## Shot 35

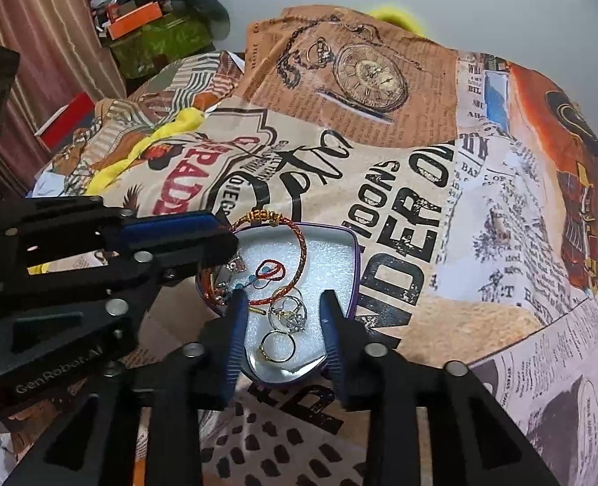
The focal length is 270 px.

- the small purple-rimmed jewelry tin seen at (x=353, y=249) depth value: 15.6 centimetres
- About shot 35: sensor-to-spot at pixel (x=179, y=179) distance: 22.9 centimetres
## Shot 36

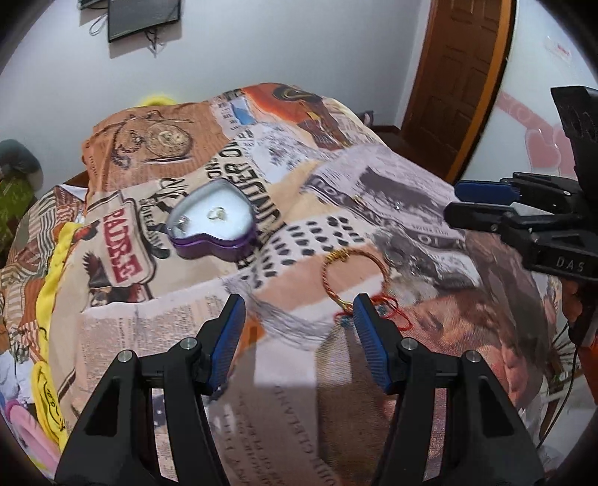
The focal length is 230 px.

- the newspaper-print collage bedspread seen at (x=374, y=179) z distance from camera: 32.2 centimetres
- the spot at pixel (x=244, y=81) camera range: 112.0 centimetres
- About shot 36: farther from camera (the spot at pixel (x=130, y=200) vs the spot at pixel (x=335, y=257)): the spot at pixel (x=130, y=200)
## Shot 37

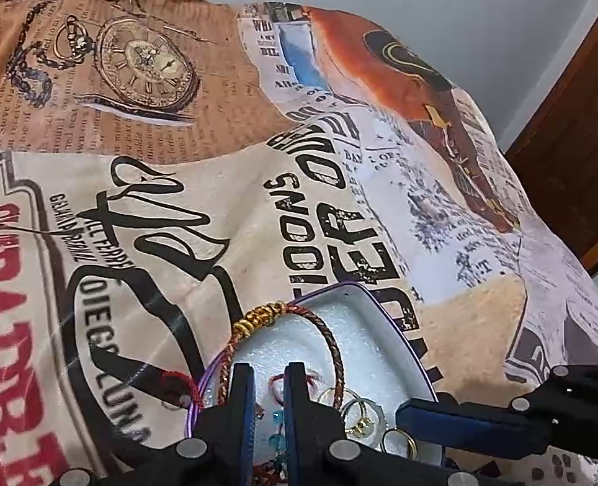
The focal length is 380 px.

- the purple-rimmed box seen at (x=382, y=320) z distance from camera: 16.1 centimetres
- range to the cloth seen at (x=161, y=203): 24.7 centimetres
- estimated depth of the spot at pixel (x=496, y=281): 21.6 centimetres
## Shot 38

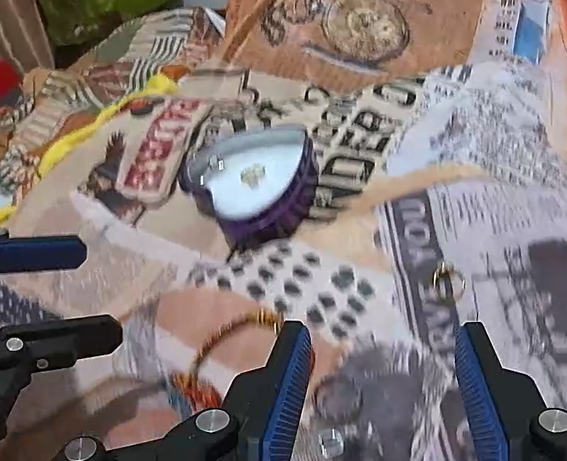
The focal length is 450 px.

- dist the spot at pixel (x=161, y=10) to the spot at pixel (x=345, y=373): 184.6 centimetres
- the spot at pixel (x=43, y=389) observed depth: 20.9 centimetres
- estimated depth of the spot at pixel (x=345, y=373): 19.9 centimetres
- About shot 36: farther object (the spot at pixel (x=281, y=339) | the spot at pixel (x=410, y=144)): the spot at pixel (x=410, y=144)
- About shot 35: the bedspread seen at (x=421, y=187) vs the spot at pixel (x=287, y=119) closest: the bedspread seen at (x=421, y=187)
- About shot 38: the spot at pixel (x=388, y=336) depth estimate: 21.4 centimetres
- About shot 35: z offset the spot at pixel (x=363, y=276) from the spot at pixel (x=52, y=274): 11.7 centimetres
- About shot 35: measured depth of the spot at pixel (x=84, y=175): 52.5 centimetres
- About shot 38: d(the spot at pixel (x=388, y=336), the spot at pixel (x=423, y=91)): 27.7 centimetres
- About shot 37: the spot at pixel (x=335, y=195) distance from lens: 25.4 centimetres
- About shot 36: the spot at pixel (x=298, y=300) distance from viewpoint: 16.7 centimetres
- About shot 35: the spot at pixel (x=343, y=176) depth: 25.6 centimetres
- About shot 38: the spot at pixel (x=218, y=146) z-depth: 35.5 centimetres
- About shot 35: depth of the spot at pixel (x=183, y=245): 10.8 centimetres
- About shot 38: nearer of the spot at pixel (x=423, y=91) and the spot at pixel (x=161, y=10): the spot at pixel (x=423, y=91)
